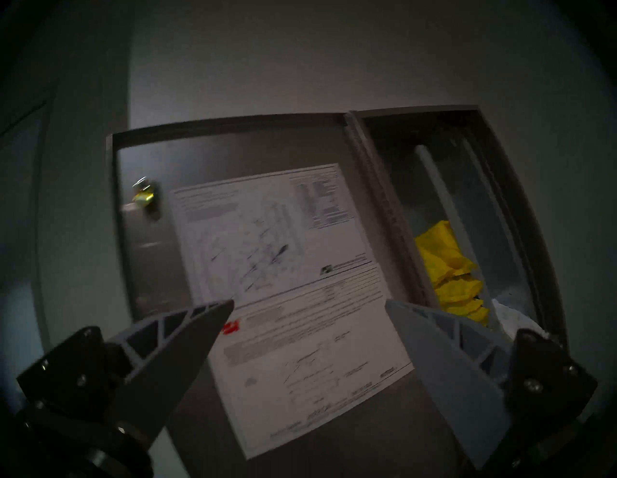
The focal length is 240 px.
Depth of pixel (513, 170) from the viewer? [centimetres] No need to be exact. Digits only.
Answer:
37
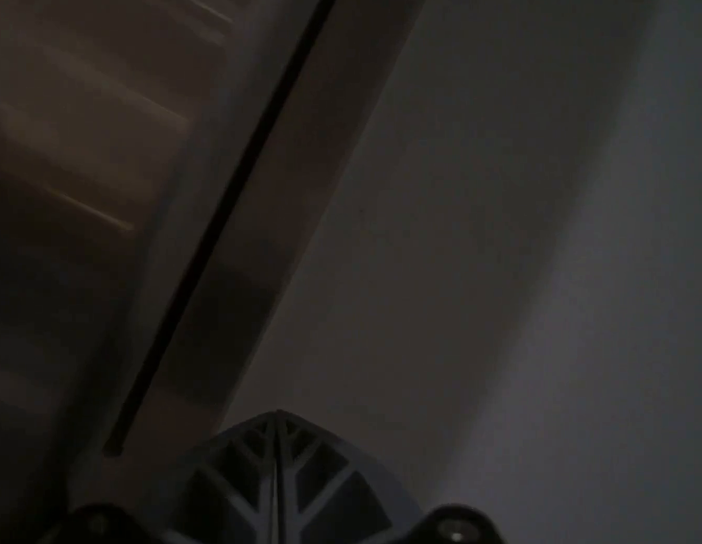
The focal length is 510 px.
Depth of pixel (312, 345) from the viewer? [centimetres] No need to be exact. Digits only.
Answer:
16
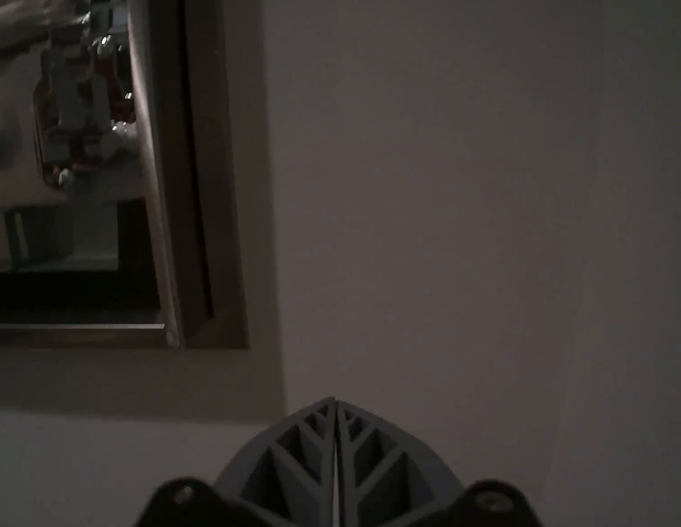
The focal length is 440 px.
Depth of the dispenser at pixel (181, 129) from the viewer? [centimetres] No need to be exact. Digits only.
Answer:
27
